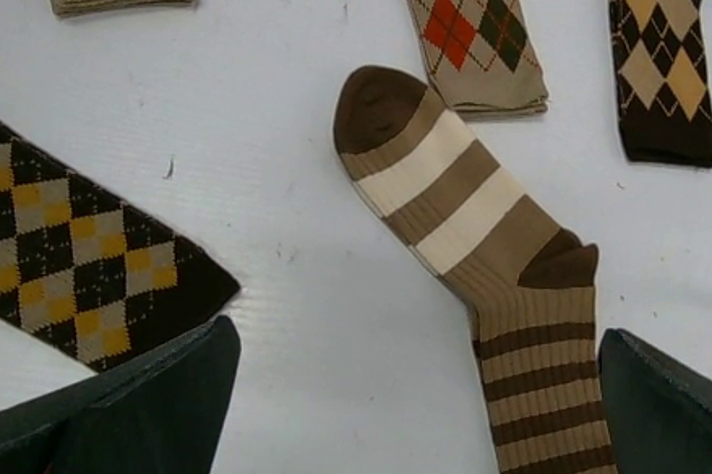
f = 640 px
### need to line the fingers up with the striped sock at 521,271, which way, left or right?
Right!

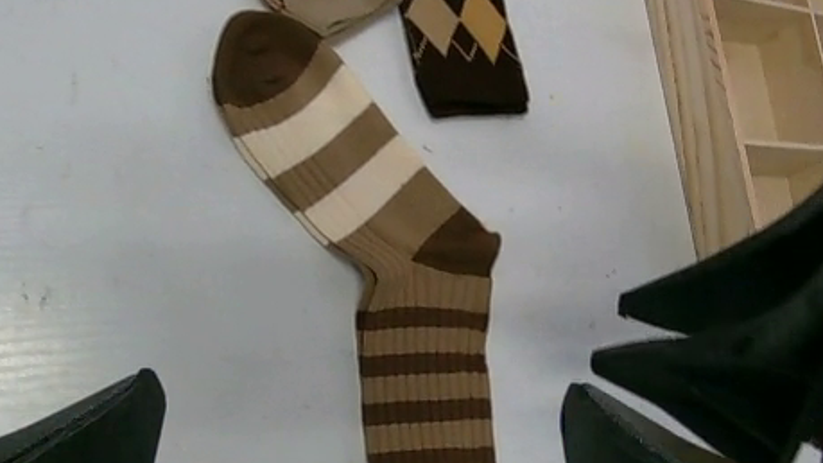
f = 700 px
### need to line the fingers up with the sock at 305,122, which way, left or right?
Left!

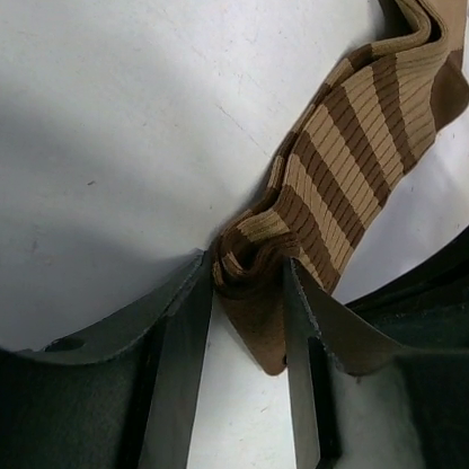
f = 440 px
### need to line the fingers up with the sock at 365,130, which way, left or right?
Right!

